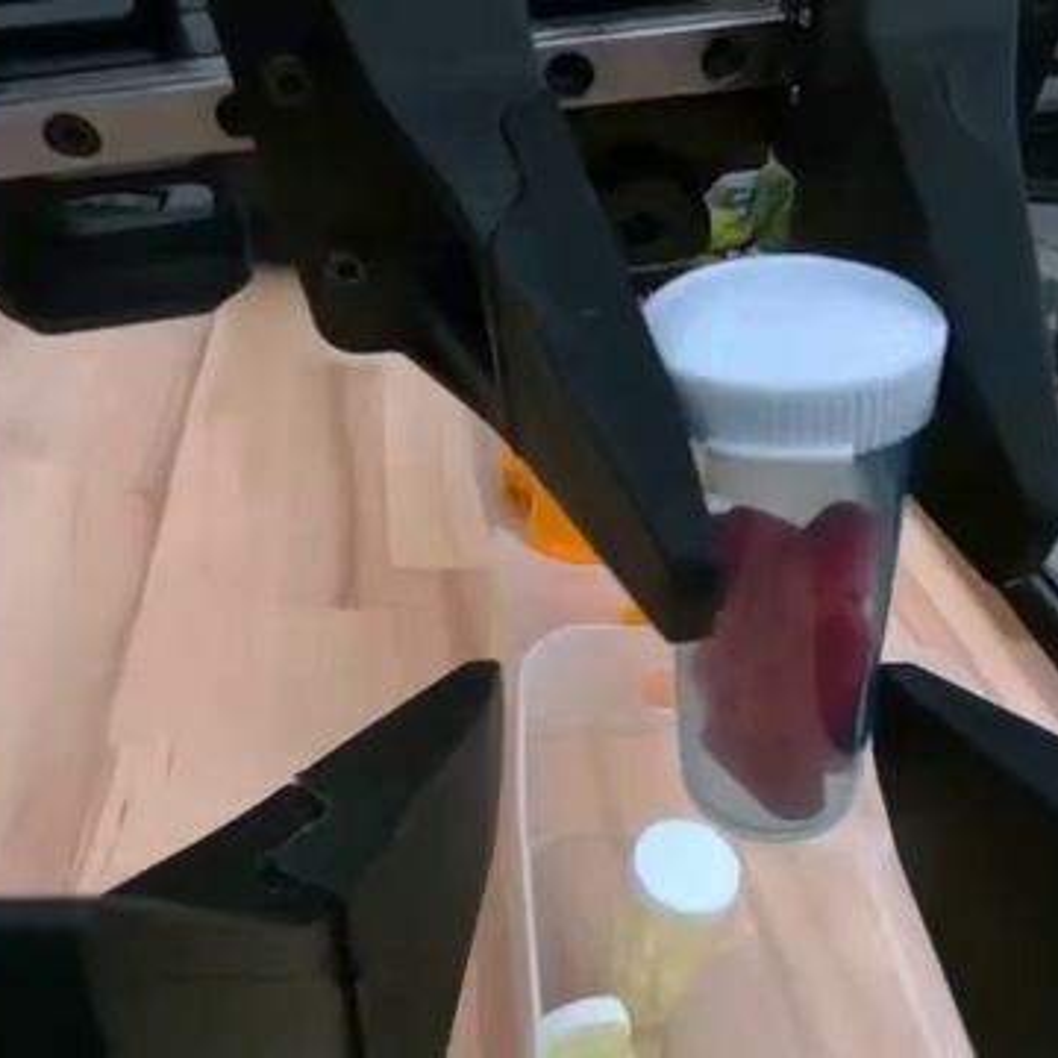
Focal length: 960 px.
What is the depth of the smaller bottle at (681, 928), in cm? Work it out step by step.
Physical size ≈ 2.4 cm
Endpoints: (625, 917), (720, 937)
Size in the image = √((720 − 625)² + (937 − 917)²) = 97 px
Distance = focal length × physical size ÷ size in the image = 960 × 2.4 ÷ 97 = 23.8 cm
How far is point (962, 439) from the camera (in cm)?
8.0
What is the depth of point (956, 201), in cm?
8.6
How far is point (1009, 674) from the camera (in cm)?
42.2
